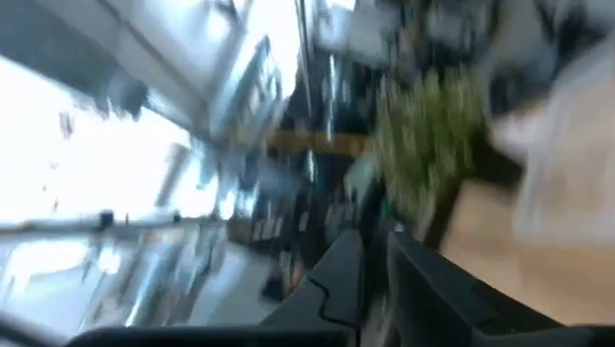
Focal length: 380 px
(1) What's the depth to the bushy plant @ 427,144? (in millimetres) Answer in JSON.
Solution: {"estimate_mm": 491}
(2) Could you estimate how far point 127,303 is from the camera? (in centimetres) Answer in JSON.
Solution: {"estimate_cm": 385.1}
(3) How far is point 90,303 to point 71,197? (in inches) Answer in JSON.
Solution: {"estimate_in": 41.8}
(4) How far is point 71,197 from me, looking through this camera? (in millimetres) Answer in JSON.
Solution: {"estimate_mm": 3219}
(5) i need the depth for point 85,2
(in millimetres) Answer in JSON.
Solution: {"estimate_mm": 2927}
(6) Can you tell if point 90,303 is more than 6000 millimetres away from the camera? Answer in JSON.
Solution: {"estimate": false}
